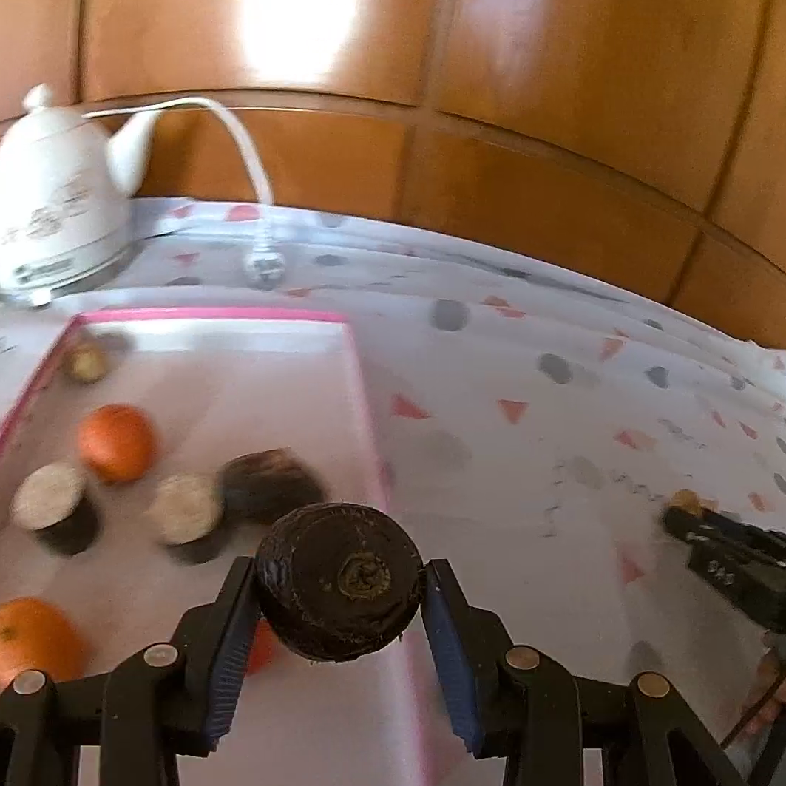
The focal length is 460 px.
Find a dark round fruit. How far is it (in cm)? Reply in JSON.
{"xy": [341, 579], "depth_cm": 10.3}
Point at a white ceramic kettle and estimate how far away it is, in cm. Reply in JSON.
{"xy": [61, 182], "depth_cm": 26.7}
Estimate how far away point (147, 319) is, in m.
0.27
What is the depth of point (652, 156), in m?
0.34
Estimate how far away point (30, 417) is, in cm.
20.8
